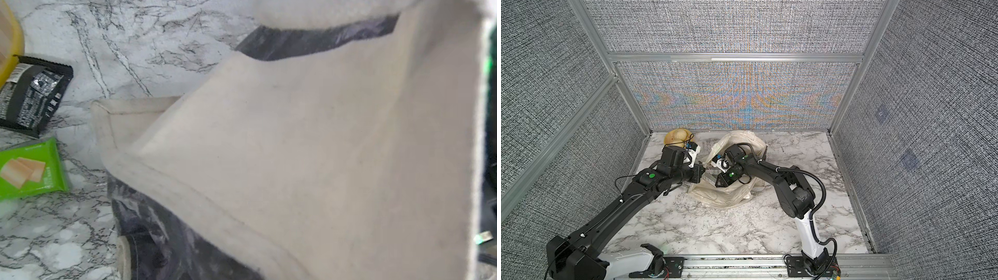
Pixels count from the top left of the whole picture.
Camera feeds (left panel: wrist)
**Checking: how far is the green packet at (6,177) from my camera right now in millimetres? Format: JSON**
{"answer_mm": 250}

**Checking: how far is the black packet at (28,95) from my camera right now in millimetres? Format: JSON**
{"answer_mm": 266}

